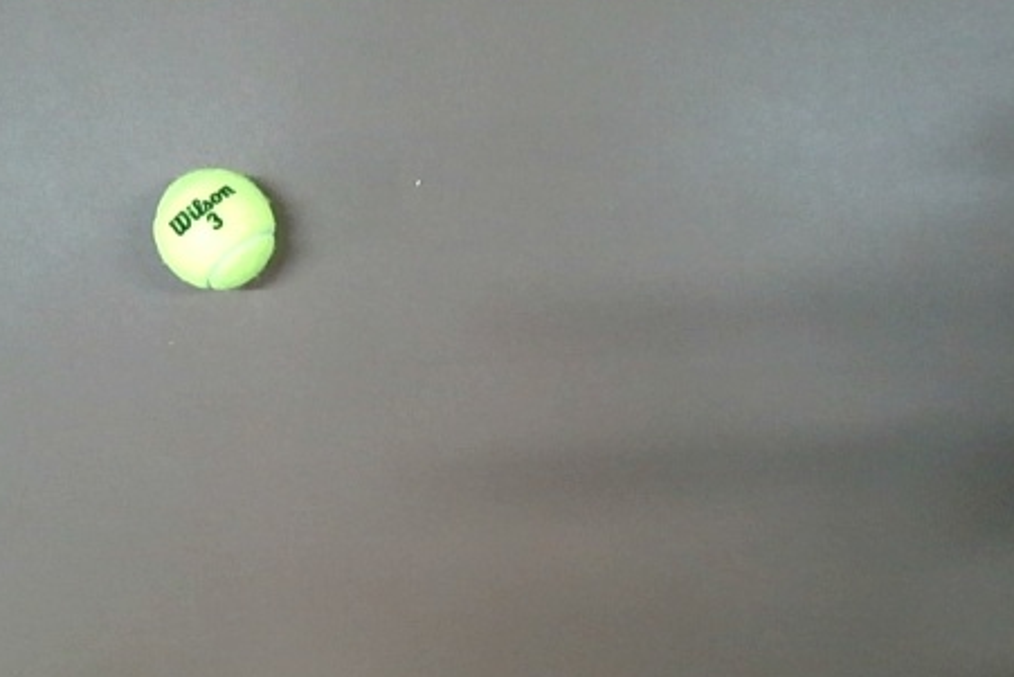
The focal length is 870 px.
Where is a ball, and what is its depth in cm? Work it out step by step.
Pixel: (216, 230)
Opposite edges: (154, 228), (275, 228)
Apparent size = 275 - 154 = 121 px
Real size ≈ 6.7 cm
Depth = focal length × real size / apparent size = 870 × 6.7 / 121 = 48.2 cm
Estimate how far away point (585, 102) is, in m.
0.520
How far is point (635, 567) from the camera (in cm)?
58.9
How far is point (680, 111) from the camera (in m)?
0.522
